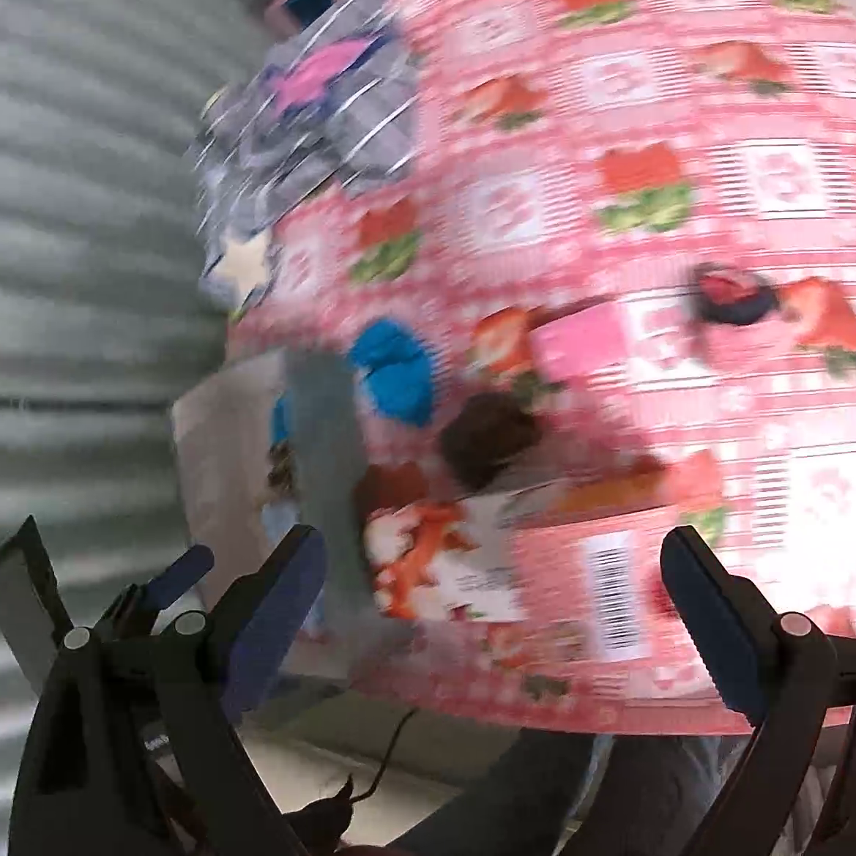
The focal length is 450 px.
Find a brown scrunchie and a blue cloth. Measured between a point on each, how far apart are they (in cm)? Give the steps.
Brown scrunchie: at (488, 440), depth ≈ 30.1 cm
Blue cloth: at (392, 373), depth ≈ 34.1 cm
Difference in the image plane ≈ 8.8 cm
Depth difference = 34.1 − 30.1 = 4.0 cm
Distance = √(difference in the image plane² + depth difference²) = √(8.8² + 4.0²) = 9.7 cm
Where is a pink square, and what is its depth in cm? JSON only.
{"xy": [579, 343], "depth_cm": 32.2}
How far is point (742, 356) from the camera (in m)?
0.292
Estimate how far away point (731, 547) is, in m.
0.290
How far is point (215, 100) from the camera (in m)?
0.391
